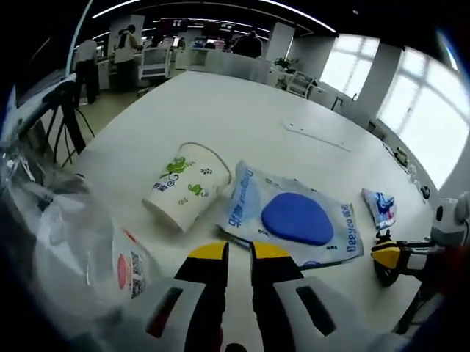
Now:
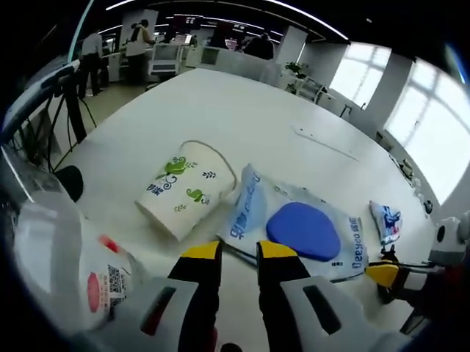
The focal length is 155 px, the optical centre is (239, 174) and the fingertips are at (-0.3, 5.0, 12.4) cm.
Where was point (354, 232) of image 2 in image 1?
[346, 218]
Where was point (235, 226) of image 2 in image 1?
[232, 216]
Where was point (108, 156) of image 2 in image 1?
[110, 163]
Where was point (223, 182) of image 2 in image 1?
[219, 177]
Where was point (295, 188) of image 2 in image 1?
[286, 179]
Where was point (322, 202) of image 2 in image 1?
[312, 191]
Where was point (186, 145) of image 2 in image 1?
[185, 147]
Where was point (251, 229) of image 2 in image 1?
[247, 218]
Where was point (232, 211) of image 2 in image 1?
[229, 203]
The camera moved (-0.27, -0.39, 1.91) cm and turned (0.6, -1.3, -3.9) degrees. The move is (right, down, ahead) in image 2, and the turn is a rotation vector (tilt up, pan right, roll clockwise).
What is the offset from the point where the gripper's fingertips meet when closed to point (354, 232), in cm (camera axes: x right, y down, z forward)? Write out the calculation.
Same point in image 1: (346, 218)
Lens distortion: too large to triangulate
Depth ≈ 17.5 cm
Right of the camera ≈ 17.4 cm
Down from the camera ≈ 8.8 cm
Offset = (right, down, depth) − fingertips = (17.4, 8.8, 17.5) − (-0.3, 5.0, 12.4) = (17.7, 3.8, 5.1) cm
Between the fingers? no
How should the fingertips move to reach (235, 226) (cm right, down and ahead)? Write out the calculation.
Same point in image 1: (232, 216)
Lens distortion: small
Without the rotation = (232, 216) rotated by (-0.6, 1.3, 3.9) degrees = (233, 217)
Parallax in y = 217 − 226 = -9 px, too small to triangulate
Depth ≈ 14.4 cm
Right of the camera ≈ -0.4 cm
Down from the camera ≈ 5.0 cm
Offset = (right, down, depth) − fingertips = (-0.4, 5.0, 14.4) − (-0.3, 5.0, 12.4) = (-0.1, 0.0, 2.0) cm
Between the fingers? no
